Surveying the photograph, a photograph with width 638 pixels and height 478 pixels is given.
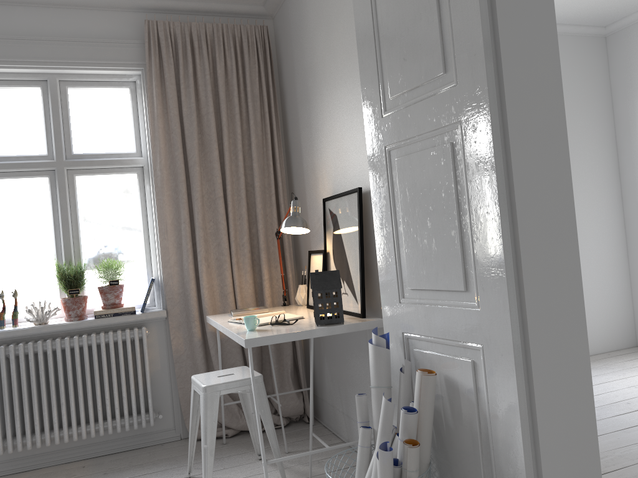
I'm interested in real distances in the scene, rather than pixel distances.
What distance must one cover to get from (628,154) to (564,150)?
3.58 metres

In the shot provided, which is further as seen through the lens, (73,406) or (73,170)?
(73,170)

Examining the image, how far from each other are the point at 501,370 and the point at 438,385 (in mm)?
323

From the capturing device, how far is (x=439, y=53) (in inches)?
71.9

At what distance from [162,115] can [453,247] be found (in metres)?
2.30

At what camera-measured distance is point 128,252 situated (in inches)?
140

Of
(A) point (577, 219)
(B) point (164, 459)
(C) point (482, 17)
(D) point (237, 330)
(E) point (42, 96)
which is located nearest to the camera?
(C) point (482, 17)

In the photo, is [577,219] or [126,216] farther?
[577,219]

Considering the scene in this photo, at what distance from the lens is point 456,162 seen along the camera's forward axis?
1.81 metres

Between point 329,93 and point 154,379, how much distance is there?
6.73 feet

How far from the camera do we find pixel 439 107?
185 centimetres

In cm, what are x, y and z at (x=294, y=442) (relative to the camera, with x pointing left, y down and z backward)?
(14, 120, -323)

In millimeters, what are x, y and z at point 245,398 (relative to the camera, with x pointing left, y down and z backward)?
(395, 868, -2978)

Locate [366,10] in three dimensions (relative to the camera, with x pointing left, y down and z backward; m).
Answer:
(-0.18, -0.89, -2.17)

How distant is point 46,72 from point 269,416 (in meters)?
2.46

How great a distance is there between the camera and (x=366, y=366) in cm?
282

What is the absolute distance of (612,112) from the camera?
4.85 metres

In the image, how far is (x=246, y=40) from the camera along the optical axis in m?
3.65

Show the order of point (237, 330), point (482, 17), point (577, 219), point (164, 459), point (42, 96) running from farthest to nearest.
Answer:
point (577, 219)
point (42, 96)
point (164, 459)
point (237, 330)
point (482, 17)

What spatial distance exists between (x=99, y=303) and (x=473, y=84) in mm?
2725

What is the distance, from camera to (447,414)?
1.92 metres

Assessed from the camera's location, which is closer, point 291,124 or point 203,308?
point 203,308

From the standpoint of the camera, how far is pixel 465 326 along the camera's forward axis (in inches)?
71.4
